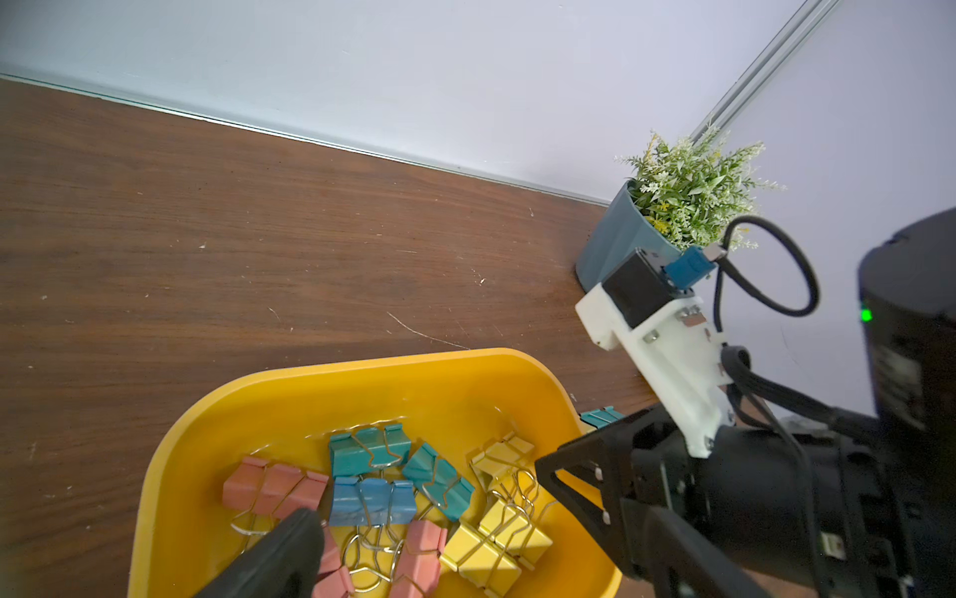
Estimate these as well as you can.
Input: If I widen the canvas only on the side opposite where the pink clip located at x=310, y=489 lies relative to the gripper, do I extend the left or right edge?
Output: Right.
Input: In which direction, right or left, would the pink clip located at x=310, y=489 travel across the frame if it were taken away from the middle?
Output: Left.
